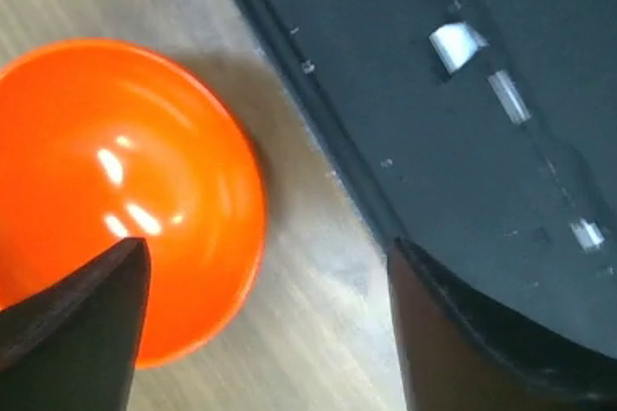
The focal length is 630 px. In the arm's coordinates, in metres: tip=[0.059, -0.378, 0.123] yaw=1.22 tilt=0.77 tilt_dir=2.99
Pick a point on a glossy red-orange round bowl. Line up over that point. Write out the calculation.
Glossy red-orange round bowl: at (105, 190)
Where the gripper would land: (330, 187)
Offset right in the image ~ -0.084 m
Offset up in the image ~ 0.001 m
Image right, in the arm's axes = (cos(yaw), sin(yaw)) = (cos(1.22), sin(1.22)) = (0.344, 0.939)
Image up, in the arm's axes = (-sin(yaw), cos(yaw)) = (-0.939, 0.344)
Move = offset right * image right + offset up * image up = -0.084 * (0.344, 0.939) + 0.001 * (-0.939, 0.344) = (-0.030, -0.079) m
Goal = tip + move = (0.059, -0.378) + (-0.030, -0.079) = (0.029, -0.457) m
Distance to move = sqrt((-0.030)**2 + (-0.079)**2) = 0.085 m
Lined up before the move (within 0.02 m)? 0.085 >= 0.02, so no
